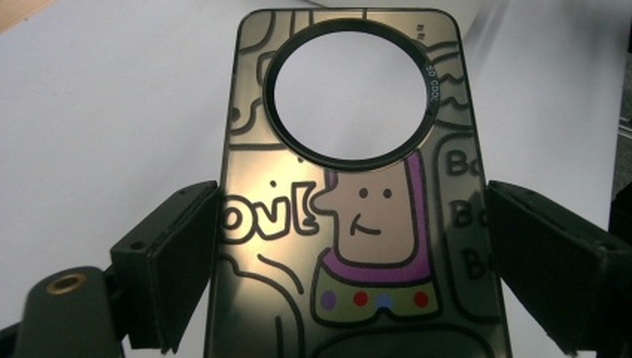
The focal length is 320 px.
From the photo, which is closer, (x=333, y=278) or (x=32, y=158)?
(x=333, y=278)

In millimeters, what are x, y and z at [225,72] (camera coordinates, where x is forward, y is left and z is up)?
(272, 76, 90)

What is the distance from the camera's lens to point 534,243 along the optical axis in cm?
6.8

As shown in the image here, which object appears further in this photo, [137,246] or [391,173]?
[391,173]

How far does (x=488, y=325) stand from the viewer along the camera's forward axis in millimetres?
75

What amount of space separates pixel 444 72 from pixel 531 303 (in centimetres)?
6.7

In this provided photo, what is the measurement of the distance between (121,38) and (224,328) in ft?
1.014

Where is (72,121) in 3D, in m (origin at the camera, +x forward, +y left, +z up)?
(0.241, 0.183, 0.043)

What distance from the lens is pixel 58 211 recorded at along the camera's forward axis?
206 millimetres

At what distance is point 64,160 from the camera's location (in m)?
0.224

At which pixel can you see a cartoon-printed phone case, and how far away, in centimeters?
(351, 224), 8.3 centimeters

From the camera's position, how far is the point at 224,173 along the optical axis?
90 millimetres

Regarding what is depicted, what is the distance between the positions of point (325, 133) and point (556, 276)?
0.194 metres

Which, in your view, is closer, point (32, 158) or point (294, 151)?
point (294, 151)

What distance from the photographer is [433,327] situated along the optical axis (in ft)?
0.243

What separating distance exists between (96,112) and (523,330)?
0.324 metres

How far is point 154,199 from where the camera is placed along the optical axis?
0.697 feet

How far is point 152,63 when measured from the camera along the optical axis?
274mm
